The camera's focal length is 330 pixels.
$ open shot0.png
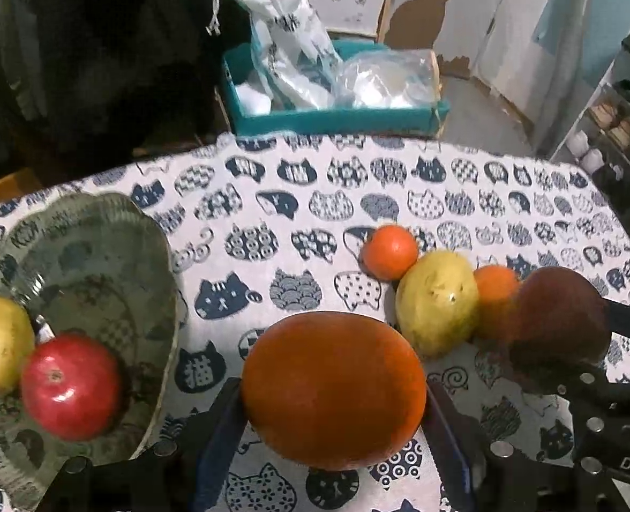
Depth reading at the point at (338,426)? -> I'd estimate 0.081 m.
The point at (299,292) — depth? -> I'd estimate 0.240 m.
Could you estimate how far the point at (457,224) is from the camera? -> I'd estimate 0.323 m.
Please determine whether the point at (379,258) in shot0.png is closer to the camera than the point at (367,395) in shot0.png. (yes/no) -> no
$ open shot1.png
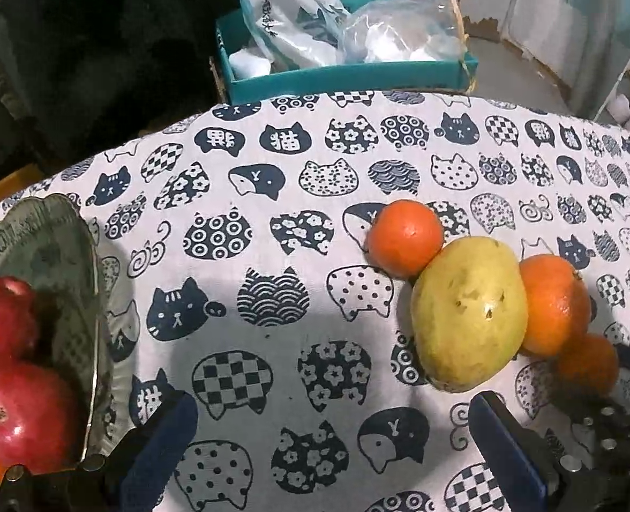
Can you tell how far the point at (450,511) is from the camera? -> I'd say 0.123 m.
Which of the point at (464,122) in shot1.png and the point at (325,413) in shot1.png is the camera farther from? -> The point at (464,122) in shot1.png.
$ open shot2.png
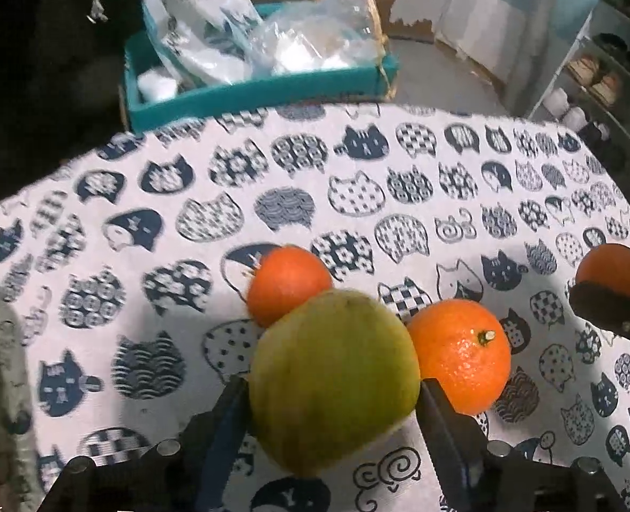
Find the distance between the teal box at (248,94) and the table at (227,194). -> Approximately 0.188 m.
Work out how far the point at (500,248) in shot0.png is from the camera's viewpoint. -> It's about 0.321 m away.
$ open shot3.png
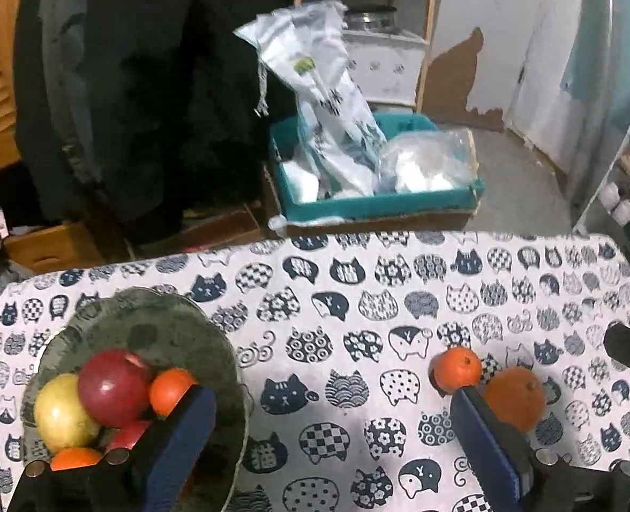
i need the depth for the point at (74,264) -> Somewhere near 0.703 m.
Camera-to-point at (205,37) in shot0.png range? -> It's roughly 0.421 m from the lens.
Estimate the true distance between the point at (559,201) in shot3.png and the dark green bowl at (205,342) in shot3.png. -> Roughly 1.572 m.
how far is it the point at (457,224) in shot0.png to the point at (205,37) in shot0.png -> About 0.465 m apart.
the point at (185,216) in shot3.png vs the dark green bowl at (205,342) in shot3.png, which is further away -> The point at (185,216) in shot3.png is further away.
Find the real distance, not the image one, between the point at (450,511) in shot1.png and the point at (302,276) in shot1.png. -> Looks like 0.159 m.
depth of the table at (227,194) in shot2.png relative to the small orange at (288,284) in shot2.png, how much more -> Roughly 0.063 m.
